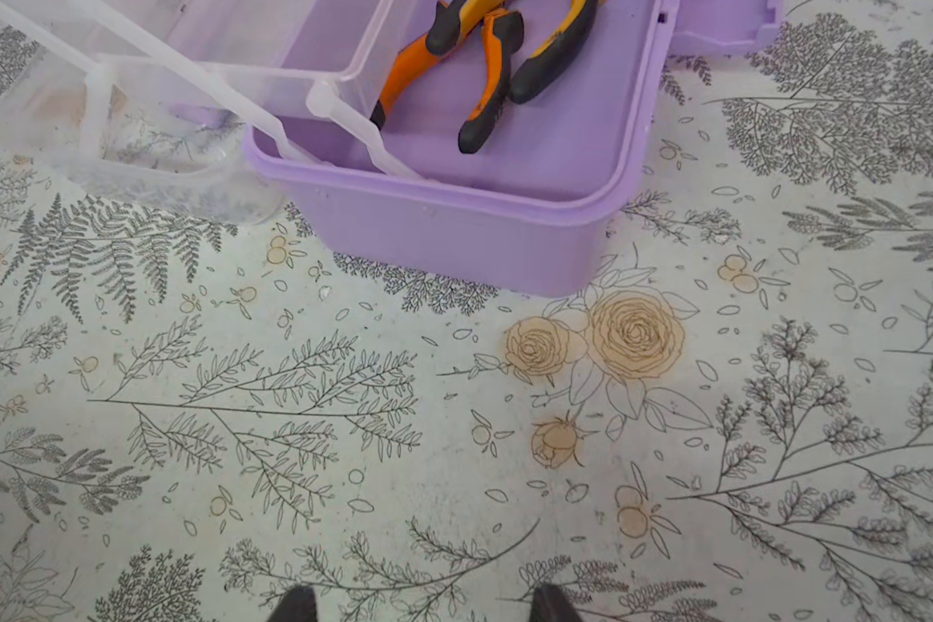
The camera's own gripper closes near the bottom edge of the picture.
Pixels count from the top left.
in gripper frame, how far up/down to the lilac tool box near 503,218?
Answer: up: 3.1 cm
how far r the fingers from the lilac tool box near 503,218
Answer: about 12.5 cm
